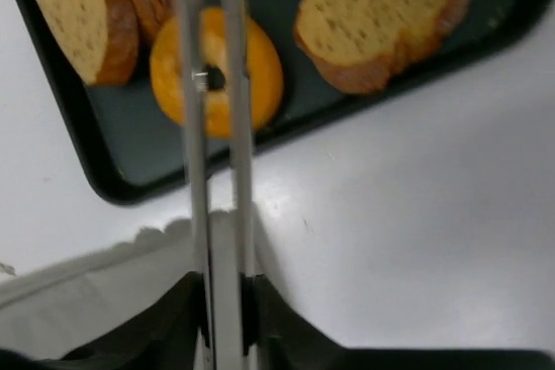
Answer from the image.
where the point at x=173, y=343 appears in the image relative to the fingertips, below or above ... below
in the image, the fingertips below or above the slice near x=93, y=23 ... below
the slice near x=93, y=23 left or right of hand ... left
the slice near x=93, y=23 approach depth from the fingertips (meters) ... 0.210
